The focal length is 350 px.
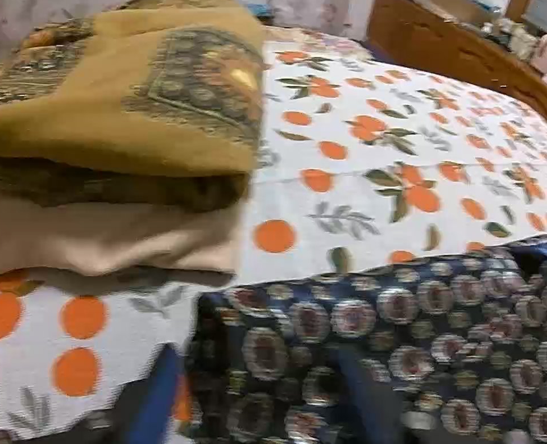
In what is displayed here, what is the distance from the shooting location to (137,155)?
119 mm

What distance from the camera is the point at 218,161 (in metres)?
0.13

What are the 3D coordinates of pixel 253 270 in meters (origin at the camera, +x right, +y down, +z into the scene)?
(-0.008, 0.019, 0.136)

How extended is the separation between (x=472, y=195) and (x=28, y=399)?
25.6 cm

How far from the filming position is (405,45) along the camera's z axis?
1.72 metres

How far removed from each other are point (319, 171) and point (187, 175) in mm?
80

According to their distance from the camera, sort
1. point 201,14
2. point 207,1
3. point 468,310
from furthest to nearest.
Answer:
point 207,1, point 201,14, point 468,310

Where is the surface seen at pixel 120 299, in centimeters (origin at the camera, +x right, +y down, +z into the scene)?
(-5.8, 2.8, 12.2)

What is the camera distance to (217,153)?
0.13m

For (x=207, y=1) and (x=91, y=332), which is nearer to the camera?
(x=91, y=332)

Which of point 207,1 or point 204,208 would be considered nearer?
point 204,208

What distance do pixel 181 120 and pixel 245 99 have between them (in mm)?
34

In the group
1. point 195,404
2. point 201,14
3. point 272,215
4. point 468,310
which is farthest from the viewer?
point 201,14

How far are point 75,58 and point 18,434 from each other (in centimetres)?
18.6

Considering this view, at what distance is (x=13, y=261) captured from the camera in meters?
0.12

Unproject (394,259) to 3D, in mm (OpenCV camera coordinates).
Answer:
(55, 16, 153)

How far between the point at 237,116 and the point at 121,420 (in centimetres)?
11.5

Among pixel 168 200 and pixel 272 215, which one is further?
pixel 272 215

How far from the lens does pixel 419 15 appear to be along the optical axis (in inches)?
61.19

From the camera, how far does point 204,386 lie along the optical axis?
100 millimetres

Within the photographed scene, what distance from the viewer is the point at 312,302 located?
0.11 m

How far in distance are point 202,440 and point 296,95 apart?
224 mm

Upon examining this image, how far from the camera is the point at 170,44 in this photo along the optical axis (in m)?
0.16
